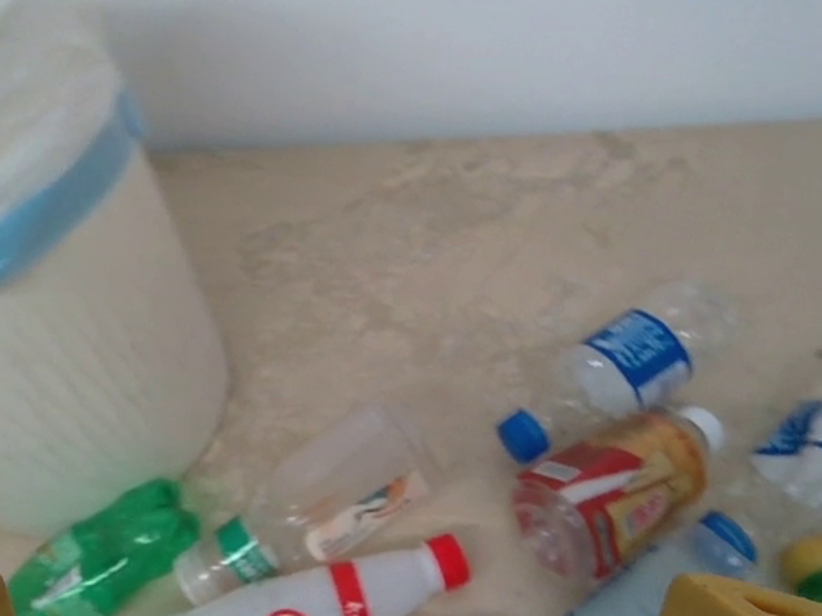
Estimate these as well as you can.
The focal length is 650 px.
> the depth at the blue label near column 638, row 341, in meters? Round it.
I'd say 0.38 m.
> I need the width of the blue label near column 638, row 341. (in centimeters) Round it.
About 5 cm.
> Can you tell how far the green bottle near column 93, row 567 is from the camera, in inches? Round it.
I'd say 15 in.
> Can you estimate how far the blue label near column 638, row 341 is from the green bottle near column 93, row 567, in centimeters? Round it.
approx 35 cm
